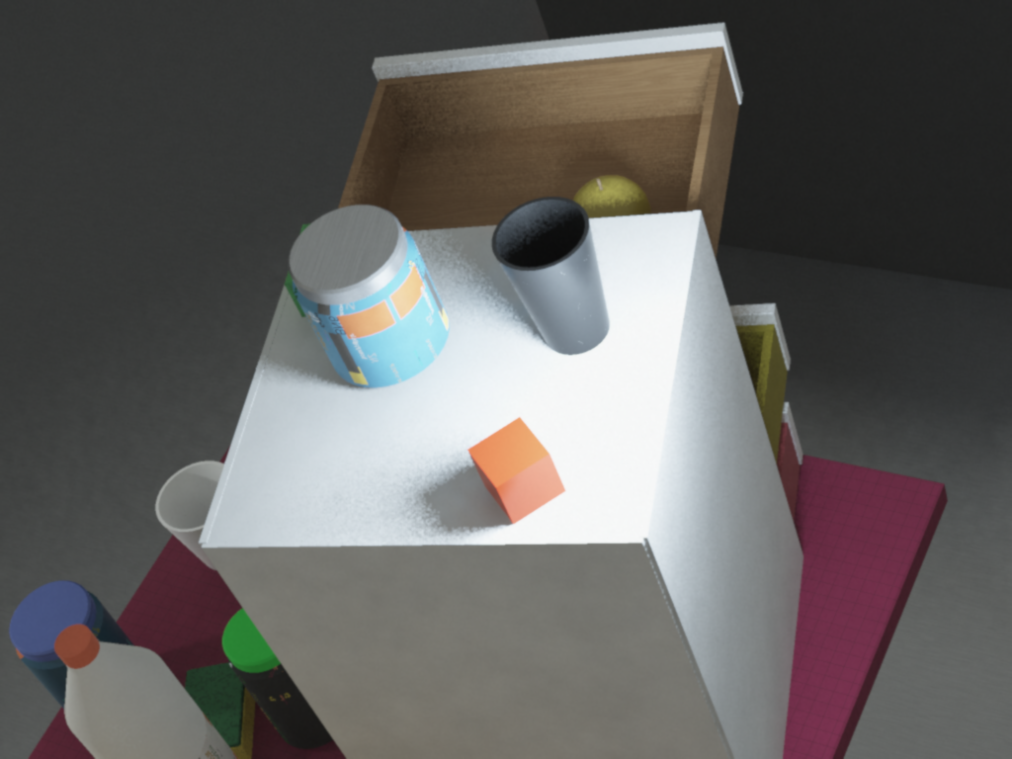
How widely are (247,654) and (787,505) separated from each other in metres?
0.47

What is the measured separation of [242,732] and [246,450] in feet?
1.48

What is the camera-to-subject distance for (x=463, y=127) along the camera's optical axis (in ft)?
5.44

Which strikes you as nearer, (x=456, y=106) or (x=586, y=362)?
(x=586, y=362)

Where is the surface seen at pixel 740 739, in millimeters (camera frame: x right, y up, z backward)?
(175, -269, -1458)

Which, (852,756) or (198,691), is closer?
(198,691)

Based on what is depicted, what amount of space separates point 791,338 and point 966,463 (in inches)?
14.42

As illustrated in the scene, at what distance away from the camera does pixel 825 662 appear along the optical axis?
1.65 m

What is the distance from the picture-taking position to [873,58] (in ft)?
8.79

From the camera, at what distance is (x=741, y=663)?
4.828 ft

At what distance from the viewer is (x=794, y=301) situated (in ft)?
9.97

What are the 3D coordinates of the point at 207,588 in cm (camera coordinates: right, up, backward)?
(-29.0, -20.2, -189.3)

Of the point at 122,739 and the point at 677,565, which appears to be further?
the point at 122,739

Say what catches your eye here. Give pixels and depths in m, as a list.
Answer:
- block (517, 469): 1.243 m
- cup (560, 285): 1.285 m

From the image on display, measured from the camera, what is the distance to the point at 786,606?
5.381ft

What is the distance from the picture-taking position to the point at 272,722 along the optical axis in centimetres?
171.9

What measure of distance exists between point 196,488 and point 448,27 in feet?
6.56

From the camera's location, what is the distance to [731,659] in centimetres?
144.1
